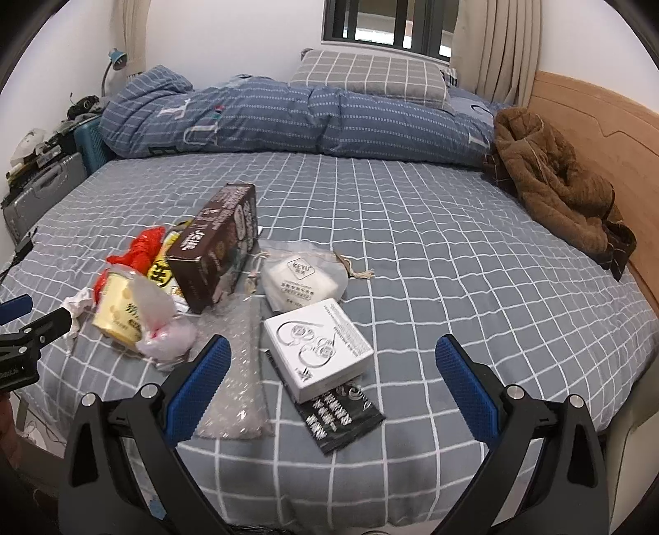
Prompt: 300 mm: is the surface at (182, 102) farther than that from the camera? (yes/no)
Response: yes

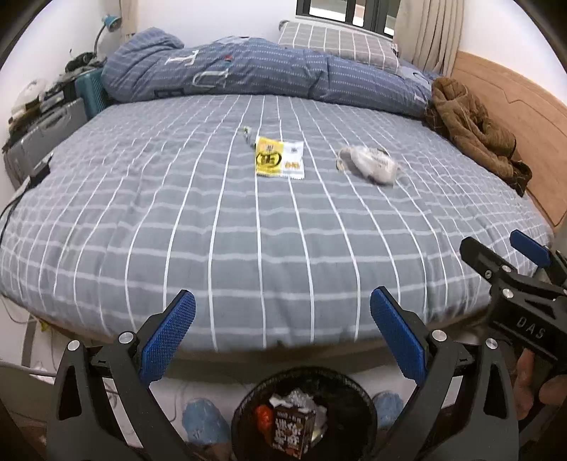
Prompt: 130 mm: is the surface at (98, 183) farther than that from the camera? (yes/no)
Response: yes

